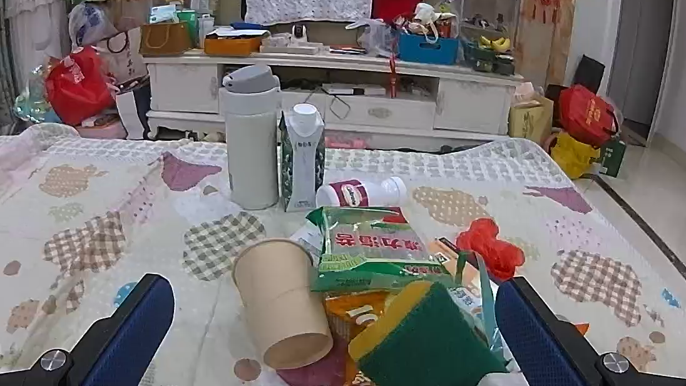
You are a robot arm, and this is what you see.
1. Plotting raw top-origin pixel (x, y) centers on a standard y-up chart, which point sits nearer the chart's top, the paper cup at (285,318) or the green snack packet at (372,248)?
The paper cup
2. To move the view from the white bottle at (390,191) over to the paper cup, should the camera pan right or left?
Left
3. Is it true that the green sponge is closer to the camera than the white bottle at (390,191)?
Yes
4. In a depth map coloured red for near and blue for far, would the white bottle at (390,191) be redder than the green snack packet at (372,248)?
No
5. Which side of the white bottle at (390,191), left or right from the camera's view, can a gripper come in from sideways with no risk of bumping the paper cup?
Right
